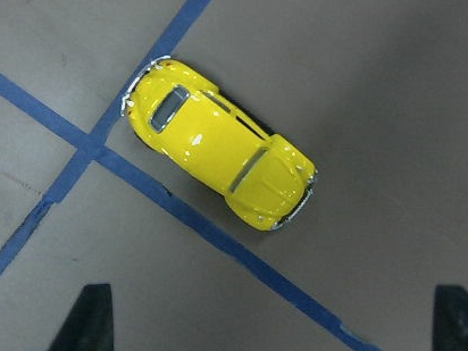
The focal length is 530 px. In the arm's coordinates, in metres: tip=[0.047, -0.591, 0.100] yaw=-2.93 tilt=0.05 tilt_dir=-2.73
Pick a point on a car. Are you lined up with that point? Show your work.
Car: at (224, 157)
Spot straight below the gripper: (247, 210)
Error right in the picture ~ -0.010 m
Error up in the picture ~ 0.027 m
Picture right, in the arm's axes = (cos(yaw), sin(yaw)) = (cos(-2.93), sin(-2.93)) = (-0.978, -0.210)
Picture up, in the arm's axes = (-sin(yaw), cos(yaw)) = (0.210, -0.978)
Move = error right * picture right + error up * picture up = -0.010 * (-0.978, -0.210) + 0.027 * (0.210, -0.978) = (0.015, -0.024) m
Goal = tip + move = (0.047, -0.591) + (0.015, -0.024) = (0.062, -0.615) m
Distance to move = sqrt(0.015**2 + (-0.024)**2) = 0.028 m
Lined up (within 0.02 m)? 0.028 >= 0.02, so no
